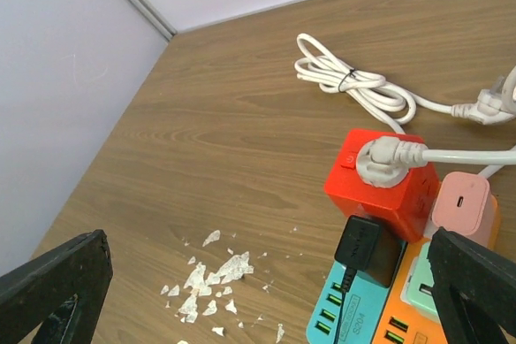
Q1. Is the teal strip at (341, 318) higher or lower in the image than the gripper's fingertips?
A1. lower

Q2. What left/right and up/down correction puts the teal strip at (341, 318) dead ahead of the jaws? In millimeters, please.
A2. 52mm to the right, 152mm down

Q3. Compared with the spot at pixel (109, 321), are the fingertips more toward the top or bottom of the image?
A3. top

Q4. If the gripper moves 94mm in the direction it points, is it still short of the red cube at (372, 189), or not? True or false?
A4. true

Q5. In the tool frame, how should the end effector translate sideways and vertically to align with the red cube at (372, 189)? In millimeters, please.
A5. 71mm to the right, 67mm down

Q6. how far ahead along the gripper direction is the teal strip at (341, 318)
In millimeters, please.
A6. 87mm

